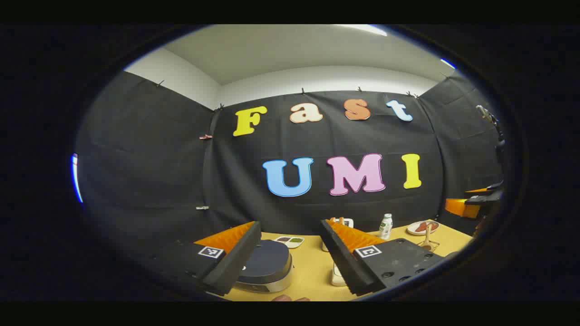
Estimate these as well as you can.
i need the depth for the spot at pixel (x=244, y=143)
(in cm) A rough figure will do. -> 107 centimeters
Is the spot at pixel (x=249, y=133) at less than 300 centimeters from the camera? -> Yes
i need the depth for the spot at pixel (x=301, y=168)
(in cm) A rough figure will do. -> 92 centimeters
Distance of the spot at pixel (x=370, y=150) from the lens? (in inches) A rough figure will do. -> 32 inches
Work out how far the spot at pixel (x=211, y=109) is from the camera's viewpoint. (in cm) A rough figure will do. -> 119 centimeters
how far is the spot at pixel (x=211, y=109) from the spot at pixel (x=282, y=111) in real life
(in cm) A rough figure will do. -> 77 centimeters
